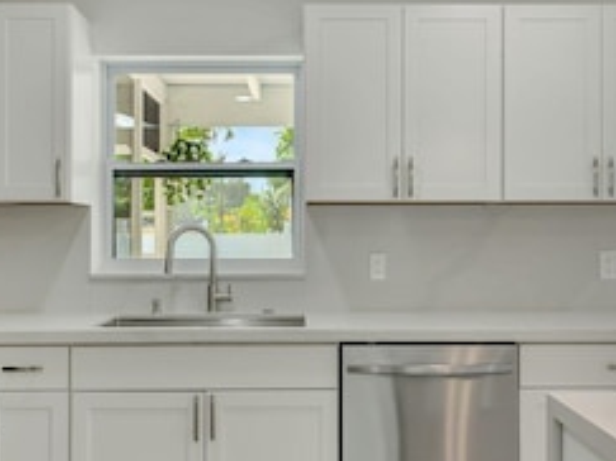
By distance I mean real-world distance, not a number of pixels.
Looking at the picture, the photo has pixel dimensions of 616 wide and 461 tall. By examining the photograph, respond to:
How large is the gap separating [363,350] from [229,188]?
111 centimetres

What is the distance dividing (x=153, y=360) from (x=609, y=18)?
2.16m

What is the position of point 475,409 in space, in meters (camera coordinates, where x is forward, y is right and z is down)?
(2.73, 0.58, 0.62)

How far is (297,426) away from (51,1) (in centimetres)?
207

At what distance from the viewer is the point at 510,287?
3.42m

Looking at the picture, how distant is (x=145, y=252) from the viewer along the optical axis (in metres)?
3.50

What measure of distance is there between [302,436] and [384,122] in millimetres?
1231

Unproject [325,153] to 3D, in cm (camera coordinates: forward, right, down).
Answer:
(310, 7, -30)

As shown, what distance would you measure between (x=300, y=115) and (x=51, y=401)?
5.09 ft

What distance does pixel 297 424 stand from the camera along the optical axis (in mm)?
2735

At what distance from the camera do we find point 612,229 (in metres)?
3.41

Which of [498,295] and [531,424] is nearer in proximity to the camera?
[531,424]

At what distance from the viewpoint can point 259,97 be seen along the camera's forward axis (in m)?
3.51

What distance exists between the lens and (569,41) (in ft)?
10.2

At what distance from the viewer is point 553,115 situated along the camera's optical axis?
3110 mm

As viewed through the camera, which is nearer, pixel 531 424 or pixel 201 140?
pixel 531 424

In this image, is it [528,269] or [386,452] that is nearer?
[386,452]

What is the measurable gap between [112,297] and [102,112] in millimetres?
809

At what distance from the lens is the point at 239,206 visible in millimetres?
3495

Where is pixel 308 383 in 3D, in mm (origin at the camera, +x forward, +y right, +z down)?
(2740, 1, 531)

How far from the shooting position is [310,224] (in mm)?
3399
